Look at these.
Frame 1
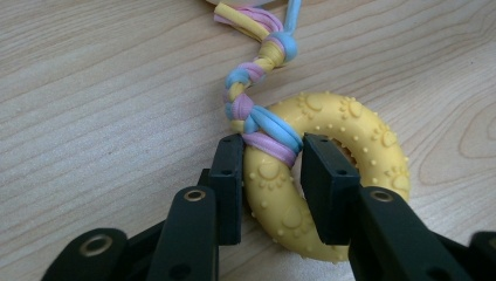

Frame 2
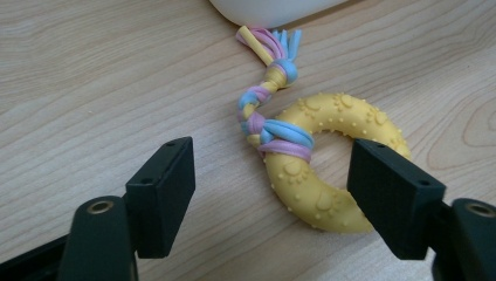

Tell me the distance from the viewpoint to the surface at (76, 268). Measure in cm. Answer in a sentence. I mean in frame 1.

The surface at (76, 268) appears at a camera distance of 5.0cm.

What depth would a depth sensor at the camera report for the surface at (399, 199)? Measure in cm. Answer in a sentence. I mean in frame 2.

Relative to the camera, the surface at (399, 199) sits at a depth of 6.9cm.

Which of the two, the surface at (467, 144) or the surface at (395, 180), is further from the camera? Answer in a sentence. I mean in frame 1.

Of the surface at (467, 144) and the surface at (395, 180), the one sitting further away is the surface at (467, 144).

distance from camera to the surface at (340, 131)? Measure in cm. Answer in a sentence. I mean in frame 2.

The z-distance from the camera to the surface at (340, 131) is 13.5cm.

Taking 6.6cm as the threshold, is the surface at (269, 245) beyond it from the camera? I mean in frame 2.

Yes

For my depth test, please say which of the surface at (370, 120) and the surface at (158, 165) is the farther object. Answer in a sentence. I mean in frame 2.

From the camera's viewpoint, the farther of the surface at (370, 120) and the surface at (158, 165) is the surface at (370, 120).

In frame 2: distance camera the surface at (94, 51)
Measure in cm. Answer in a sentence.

The surface at (94, 51) lies at roughly 15.1cm from the camera.

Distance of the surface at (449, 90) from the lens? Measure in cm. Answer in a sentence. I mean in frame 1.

The camera sees the surface at (449, 90) at a depth of 14.0cm.

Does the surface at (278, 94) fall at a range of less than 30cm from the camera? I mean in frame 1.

Yes

